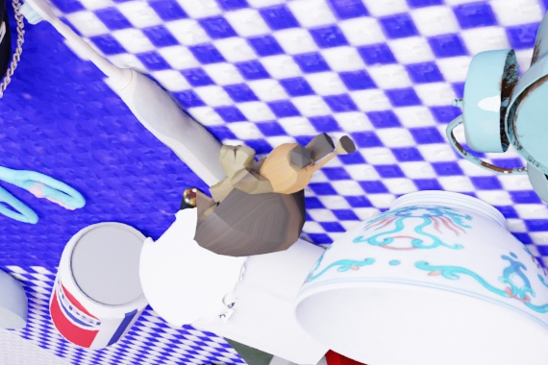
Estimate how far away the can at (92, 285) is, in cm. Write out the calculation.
Opposite edges: (98, 223), (98, 349)
Actual span ~ 9.5 cm
Apparent span = 349 - 223 = 126 px
Focal length ~ 880 px
Depth = focal length * actual span / apparent span = 880 * 9.5 / 126 = 66.3 cm
